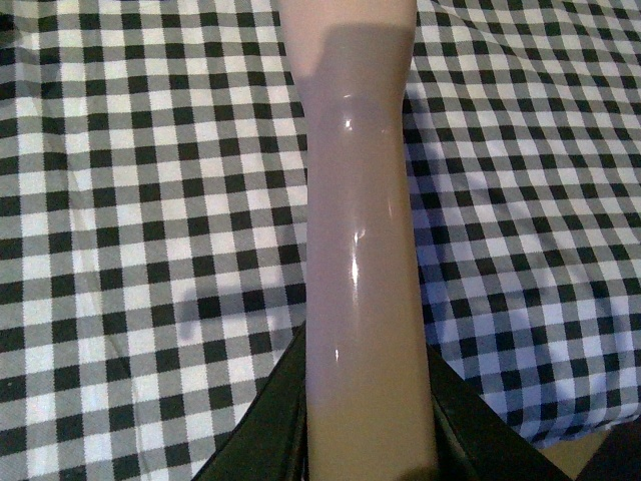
Input: How far away does the point at 11,225 sit from the point where this was shot? I need it in inches.
Output: Approx. 7.1 inches.
Input: How far away does the brush handle seen at 356,200 sit from the point where this was shot? I need it in inches.
Output: Approx. 3.2 inches.
Input: How far away does the point at 414,317 sit from the point where this was shot? I need it in inches.
Output: Approx. 3.0 inches.
Input: How far away does the point at 490,269 sit from the point where this was shot? I need it in inches.
Output: Approx. 8.5 inches.
Input: How far away does the point at 176,300 sit from the point where this was shot? I need it in inches.
Output: Approx. 7.4 inches.
Input: How far away does the point at 423,379 sit from the point where this was shot? I need it in inches.
Output: Approx. 2.9 inches.
